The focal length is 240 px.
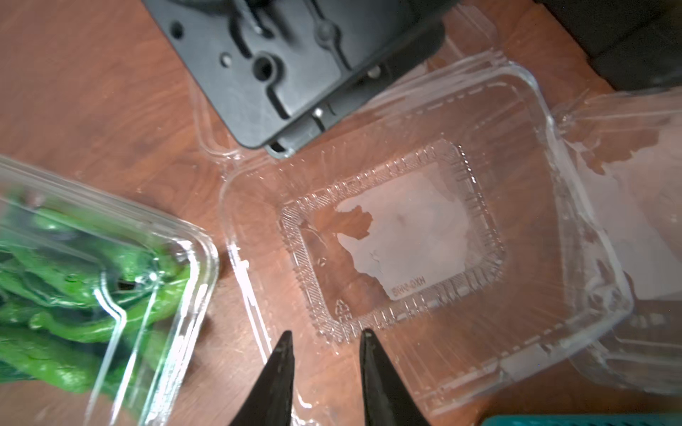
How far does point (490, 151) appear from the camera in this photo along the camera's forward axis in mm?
169

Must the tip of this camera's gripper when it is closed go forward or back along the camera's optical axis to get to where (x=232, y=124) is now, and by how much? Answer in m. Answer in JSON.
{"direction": "back", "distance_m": 0.019}

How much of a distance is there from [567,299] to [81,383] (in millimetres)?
323

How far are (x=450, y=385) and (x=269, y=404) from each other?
151mm

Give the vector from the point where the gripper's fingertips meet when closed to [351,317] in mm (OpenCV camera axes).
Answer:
(12, 15, 65)

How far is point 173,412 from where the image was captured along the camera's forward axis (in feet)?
0.51

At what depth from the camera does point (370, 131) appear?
16.7 centimetres

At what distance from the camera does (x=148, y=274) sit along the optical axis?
15.5 cm

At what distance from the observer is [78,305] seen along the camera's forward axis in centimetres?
15.0

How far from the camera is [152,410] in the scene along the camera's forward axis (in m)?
0.15

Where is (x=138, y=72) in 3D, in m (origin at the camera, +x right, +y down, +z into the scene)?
(-0.135, -0.090, 0.166)

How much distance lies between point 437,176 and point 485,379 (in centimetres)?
13.2

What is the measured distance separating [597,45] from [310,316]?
26.4 cm

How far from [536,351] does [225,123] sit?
0.739ft

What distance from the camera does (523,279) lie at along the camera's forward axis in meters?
0.17

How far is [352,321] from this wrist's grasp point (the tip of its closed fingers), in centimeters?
6.9

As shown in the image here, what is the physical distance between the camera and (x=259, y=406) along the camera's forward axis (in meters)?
0.06

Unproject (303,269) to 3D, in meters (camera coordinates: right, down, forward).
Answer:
(-0.020, 0.036, 0.161)

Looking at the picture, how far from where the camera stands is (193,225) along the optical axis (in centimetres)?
16.0

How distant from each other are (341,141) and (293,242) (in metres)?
0.07

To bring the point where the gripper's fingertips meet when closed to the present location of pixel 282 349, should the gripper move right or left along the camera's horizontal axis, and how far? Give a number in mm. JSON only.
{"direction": "left", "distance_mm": 18}

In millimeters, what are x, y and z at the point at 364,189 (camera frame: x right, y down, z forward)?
(21, -14, 164)
